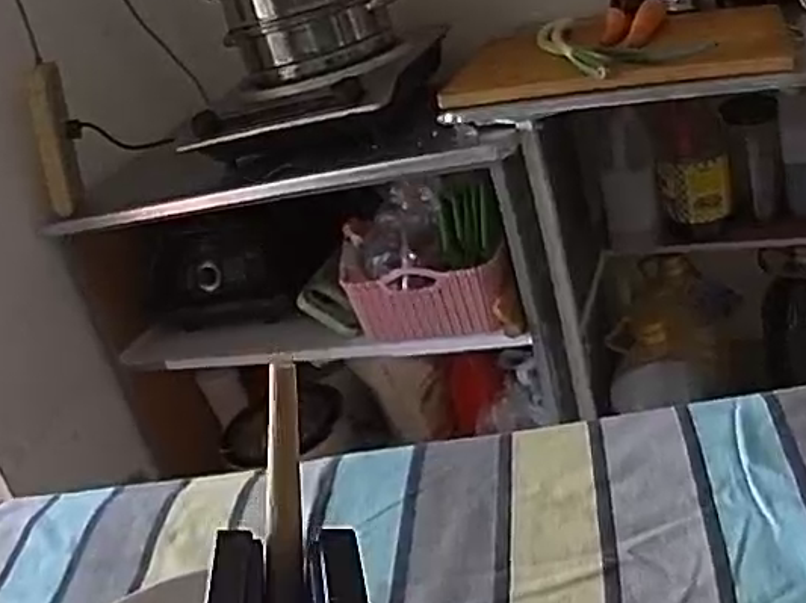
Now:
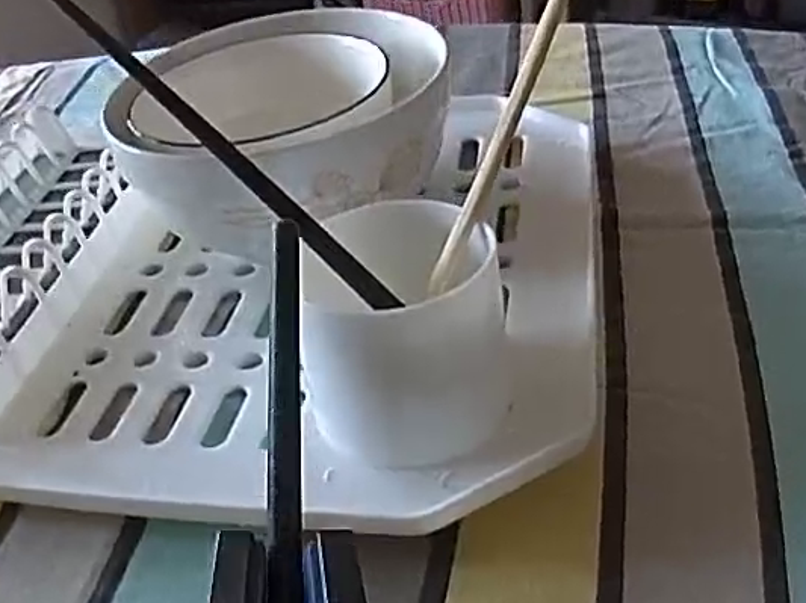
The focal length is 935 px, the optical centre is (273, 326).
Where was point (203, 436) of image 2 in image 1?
out of view
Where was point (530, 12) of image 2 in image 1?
[527, 294]
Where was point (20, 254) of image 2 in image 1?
out of view
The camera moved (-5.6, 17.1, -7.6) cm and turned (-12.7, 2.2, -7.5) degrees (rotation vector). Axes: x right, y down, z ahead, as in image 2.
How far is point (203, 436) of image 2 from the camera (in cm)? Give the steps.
In image 1: out of view, so can't triangulate
Depth ≈ 33.0 cm
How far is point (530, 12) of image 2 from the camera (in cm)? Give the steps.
In image 1: (527, 294)
Lens distortion: too large to triangulate
Depth ≈ 121.3 cm
